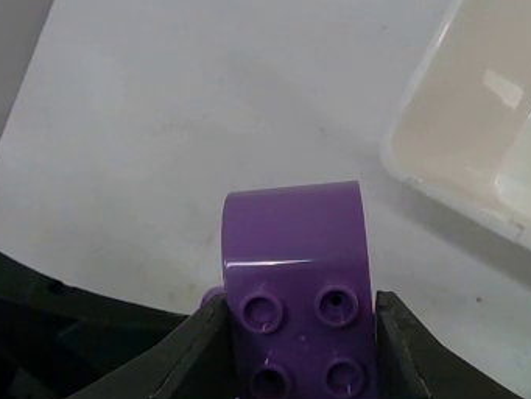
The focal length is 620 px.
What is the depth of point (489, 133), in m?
0.284
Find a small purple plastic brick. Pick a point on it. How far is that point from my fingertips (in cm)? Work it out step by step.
Where the fingertips would meet: at (308, 305), depth ≈ 14.9 cm
Small purple plastic brick: at (298, 284), depth ≈ 13.1 cm
Ahead = object depth − fingertip depth = 13.1 − 14.9 = -1.8 cm
Right of the fingertips ≈ -0.2 cm
Down from the fingertips ≈ -0.7 cm
Straight-line distance = √(ahead² + right² + down²) = √((-1.8)² + (-0.2)² + (-0.7)²) = 1.9 cm
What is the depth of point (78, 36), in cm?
51.3
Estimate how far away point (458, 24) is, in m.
0.231
